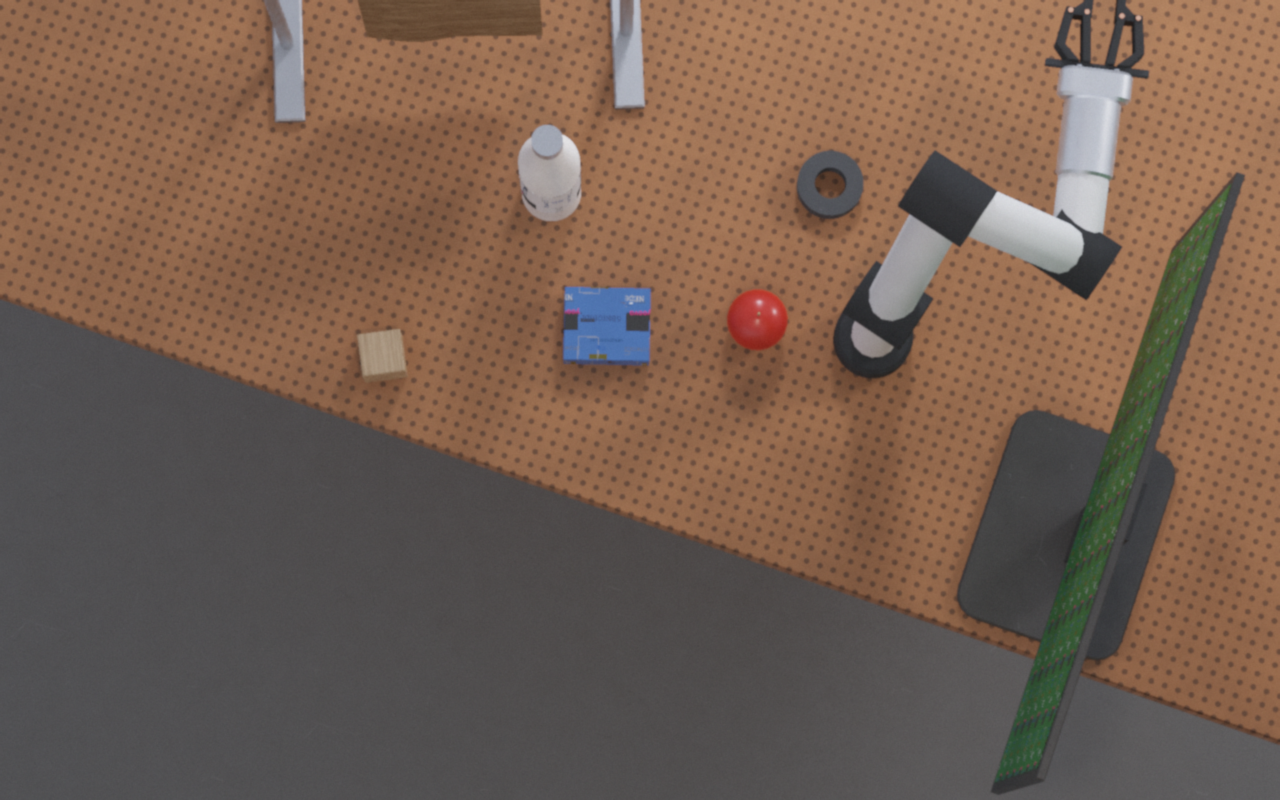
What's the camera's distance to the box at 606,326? 3.35 metres.
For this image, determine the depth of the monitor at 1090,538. 3.05 metres.
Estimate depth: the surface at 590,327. 3.35 metres.
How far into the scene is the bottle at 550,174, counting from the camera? 3.23 metres.
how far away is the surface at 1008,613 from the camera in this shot 3.32 metres.
